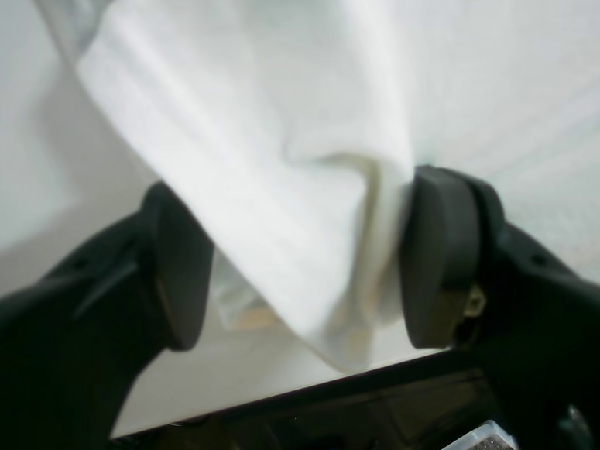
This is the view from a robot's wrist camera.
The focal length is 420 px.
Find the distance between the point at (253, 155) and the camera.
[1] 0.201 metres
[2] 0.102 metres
[2]
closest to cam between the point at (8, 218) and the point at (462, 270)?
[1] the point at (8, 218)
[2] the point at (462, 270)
[2]
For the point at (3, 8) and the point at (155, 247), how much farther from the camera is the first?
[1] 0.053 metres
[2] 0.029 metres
[2]
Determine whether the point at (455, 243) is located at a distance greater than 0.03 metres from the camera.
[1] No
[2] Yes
[2]
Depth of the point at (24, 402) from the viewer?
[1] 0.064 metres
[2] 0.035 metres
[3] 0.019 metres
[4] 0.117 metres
[1]
